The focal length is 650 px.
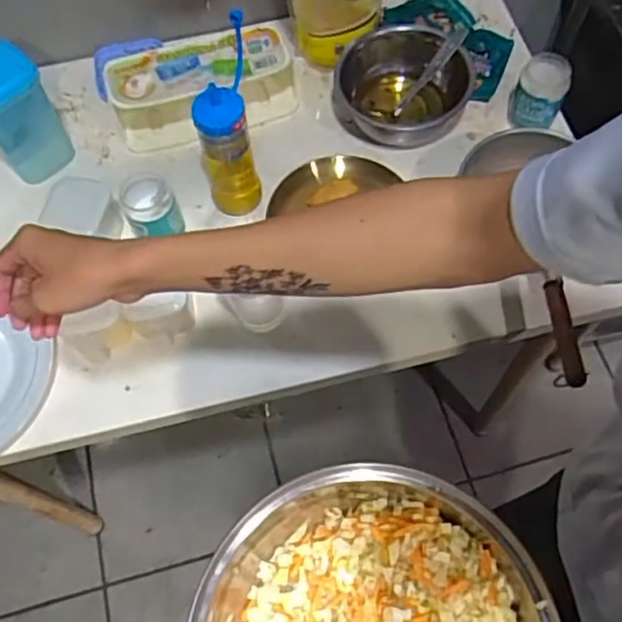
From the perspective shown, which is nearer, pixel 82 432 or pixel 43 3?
pixel 82 432

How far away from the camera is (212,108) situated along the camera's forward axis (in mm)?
711

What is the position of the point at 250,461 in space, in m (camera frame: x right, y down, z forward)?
(-0.131, 0.326, 1.408)

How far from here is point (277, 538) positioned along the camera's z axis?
46.0cm

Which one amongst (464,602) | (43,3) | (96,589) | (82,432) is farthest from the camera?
(96,589)

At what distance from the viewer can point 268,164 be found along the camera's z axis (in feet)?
2.840

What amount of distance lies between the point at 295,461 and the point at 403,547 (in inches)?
39.84

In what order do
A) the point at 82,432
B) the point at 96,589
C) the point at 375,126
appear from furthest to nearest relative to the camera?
the point at 96,589
the point at 375,126
the point at 82,432

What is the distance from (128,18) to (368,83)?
15.18 inches

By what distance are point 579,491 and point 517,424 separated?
2.940 ft

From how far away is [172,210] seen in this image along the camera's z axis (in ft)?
2.609

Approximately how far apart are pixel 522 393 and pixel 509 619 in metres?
1.036

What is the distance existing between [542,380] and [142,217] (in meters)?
0.951

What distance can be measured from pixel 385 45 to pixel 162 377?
0.537 m

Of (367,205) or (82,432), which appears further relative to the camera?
(82,432)

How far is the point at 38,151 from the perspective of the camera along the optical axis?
2.782 feet

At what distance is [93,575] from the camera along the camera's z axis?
51.35 inches

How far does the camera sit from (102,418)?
2.458 feet

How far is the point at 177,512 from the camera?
1.370 m

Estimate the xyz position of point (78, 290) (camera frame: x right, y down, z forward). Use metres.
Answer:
(-0.167, -0.015, 0.466)

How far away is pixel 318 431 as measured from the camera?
142.6cm

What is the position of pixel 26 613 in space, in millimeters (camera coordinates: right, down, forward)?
(-561, 596, 1279)

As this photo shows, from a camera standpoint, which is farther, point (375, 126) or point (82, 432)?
point (375, 126)
